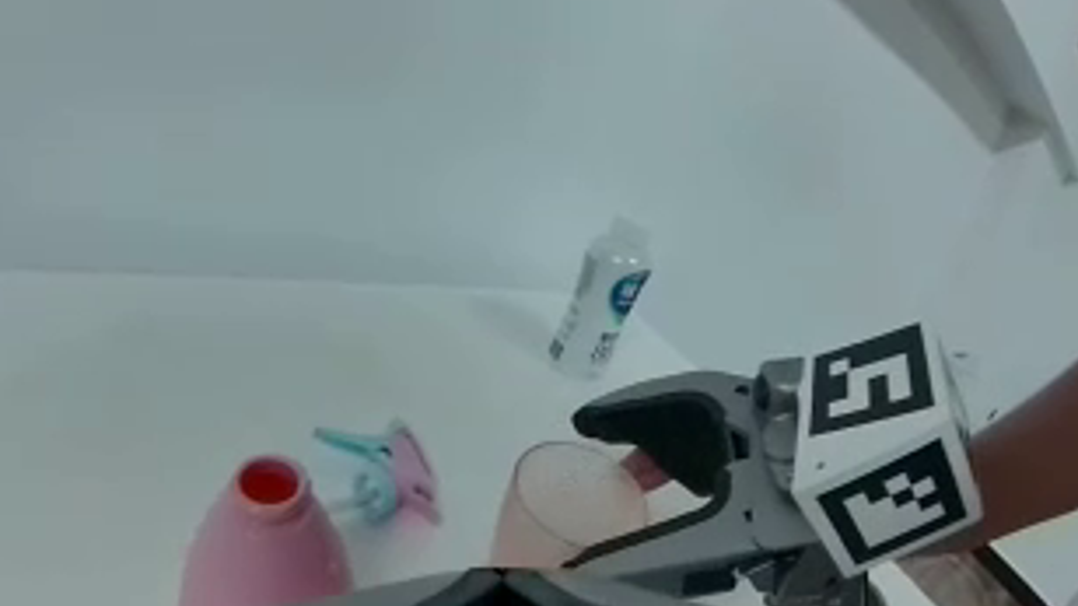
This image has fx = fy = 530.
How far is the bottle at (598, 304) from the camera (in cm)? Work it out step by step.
True size ≈ 17.5 cm
Edge pixels: (567, 374), (635, 224)
Size in pixels = √((635 − 567)² + (374 − 224)²) = 165 px
Distance = focal length × true size ÷ size in pixels = 530 × 17.5 ÷ 165 = 56.2 cm
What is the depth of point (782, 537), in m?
0.203
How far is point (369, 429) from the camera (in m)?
0.420
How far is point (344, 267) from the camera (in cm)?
64.1
